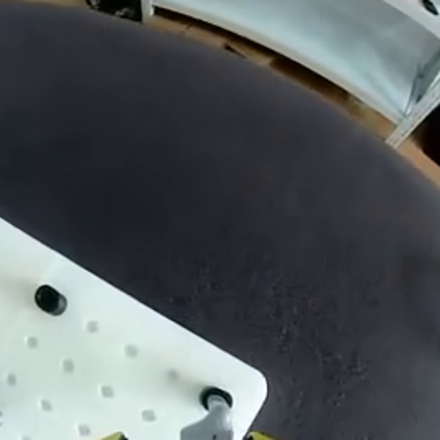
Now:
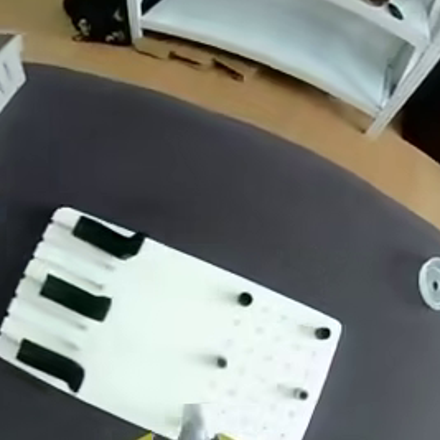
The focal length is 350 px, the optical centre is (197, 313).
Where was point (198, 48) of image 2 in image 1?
[211, 31]
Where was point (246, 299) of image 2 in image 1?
[51, 299]
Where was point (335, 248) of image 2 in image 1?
[283, 219]
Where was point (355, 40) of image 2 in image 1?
[384, 44]
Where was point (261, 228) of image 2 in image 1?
[130, 167]
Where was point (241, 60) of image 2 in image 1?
[255, 47]
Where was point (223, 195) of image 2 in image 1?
[81, 114]
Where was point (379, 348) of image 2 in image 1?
[350, 438]
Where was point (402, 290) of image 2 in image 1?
[416, 325]
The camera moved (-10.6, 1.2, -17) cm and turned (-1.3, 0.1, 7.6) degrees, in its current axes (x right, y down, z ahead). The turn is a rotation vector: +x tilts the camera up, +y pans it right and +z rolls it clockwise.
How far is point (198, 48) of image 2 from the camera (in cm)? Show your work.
In image 1: (211, 31)
Lens distortion: too large to triangulate
Depth by eye ≈ 121.1 cm
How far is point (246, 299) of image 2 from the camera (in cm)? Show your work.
In image 1: (51, 299)
Lens distortion: too large to triangulate
Depth by eye ≈ 31.2 cm
